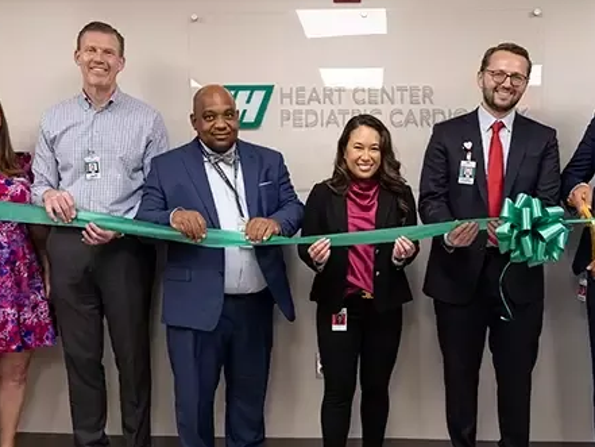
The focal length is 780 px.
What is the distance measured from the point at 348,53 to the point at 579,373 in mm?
1933

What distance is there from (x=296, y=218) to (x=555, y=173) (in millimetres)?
1091

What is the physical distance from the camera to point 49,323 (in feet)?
11.7

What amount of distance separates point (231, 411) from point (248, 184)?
1041 millimetres

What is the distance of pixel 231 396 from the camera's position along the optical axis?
351cm

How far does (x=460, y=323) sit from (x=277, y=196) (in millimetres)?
959

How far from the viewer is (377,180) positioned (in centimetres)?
318

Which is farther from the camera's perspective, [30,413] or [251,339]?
[30,413]

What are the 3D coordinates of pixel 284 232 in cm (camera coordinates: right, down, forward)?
(-5, 4, 326)

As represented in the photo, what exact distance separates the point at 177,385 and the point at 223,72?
1.53 metres

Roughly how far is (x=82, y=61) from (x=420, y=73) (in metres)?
1.53

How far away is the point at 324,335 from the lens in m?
3.14

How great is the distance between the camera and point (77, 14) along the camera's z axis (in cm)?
397

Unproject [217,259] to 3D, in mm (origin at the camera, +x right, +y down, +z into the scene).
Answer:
(-329, 155, 3270)

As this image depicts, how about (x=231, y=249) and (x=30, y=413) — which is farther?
(x=30, y=413)

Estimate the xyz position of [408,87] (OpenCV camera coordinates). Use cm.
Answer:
(54, -65, 377)

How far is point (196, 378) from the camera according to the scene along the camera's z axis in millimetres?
3335

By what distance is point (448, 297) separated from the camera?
3.16 m

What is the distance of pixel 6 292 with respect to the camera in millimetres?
3423

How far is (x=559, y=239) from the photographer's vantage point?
2.78 meters

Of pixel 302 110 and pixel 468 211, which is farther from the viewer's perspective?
pixel 302 110
